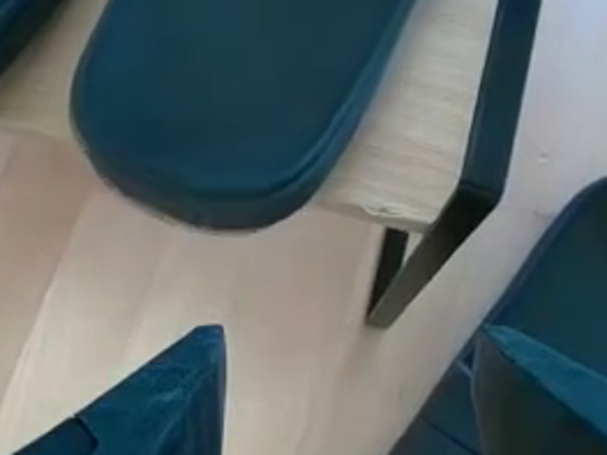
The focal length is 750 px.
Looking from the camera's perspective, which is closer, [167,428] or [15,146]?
[167,428]

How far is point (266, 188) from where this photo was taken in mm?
183

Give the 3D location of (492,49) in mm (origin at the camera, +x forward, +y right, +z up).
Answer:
(222, 55, 52)

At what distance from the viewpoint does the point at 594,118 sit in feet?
1.263

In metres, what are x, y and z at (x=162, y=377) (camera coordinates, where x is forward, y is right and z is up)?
(0.084, -0.016, -0.017)

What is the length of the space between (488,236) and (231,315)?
0.129m

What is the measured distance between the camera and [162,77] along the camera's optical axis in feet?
0.637

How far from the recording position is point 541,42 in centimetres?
39.7

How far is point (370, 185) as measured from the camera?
0.213m

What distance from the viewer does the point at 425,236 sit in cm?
22.5

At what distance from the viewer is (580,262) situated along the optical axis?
1.114 feet

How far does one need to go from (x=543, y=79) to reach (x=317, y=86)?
233 millimetres

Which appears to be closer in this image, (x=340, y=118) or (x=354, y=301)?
(x=340, y=118)

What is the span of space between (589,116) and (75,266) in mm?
268

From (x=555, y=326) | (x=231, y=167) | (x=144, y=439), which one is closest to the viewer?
(x=144, y=439)

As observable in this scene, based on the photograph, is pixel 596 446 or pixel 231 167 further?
pixel 231 167

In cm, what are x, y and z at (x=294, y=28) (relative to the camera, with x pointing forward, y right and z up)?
(20.1, -0.3, 5.3)

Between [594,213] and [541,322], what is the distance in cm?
5.9

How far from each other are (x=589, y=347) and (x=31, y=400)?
0.817 ft

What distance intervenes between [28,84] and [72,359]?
0.161 m

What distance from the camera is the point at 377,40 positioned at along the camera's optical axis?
0.661 feet

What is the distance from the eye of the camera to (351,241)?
1.193 feet

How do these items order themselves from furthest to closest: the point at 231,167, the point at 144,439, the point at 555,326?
1. the point at 555,326
2. the point at 231,167
3. the point at 144,439
